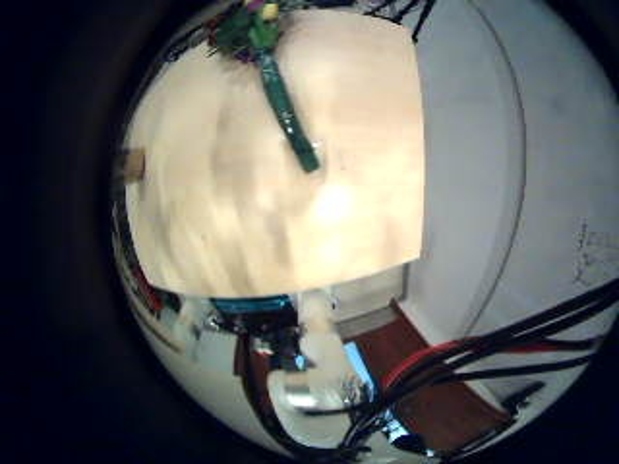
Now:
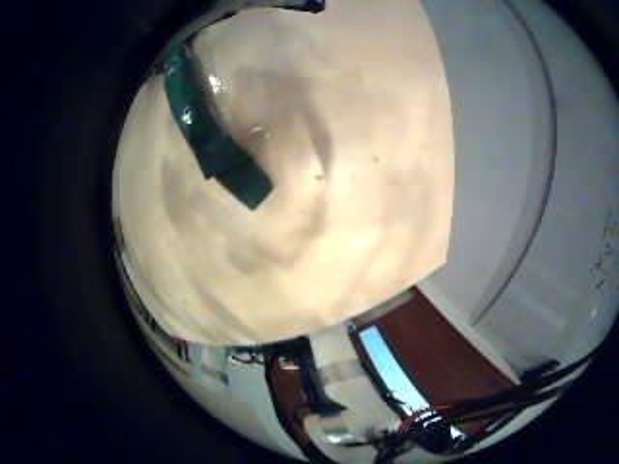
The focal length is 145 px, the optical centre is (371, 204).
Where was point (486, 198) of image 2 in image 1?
[466, 222]
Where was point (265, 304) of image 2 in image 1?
[283, 247]
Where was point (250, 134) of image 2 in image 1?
[316, 139]
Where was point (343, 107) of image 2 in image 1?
[362, 138]
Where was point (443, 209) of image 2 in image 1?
[417, 210]
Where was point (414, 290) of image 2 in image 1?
[396, 309]
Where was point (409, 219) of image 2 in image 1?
[391, 208]
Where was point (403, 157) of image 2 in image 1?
[390, 169]
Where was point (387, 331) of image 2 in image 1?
[366, 349]
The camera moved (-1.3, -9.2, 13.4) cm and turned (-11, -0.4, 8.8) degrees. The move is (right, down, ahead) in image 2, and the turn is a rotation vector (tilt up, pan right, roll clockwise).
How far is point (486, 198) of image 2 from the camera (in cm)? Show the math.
In image 1: (466, 222)
Lens distortion: too large to triangulate
Depth by eye ~ 57.7 cm
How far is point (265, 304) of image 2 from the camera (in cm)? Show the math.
In image 1: (283, 247)
Lens distortion: too large to triangulate
Depth by eye ~ 16.9 cm
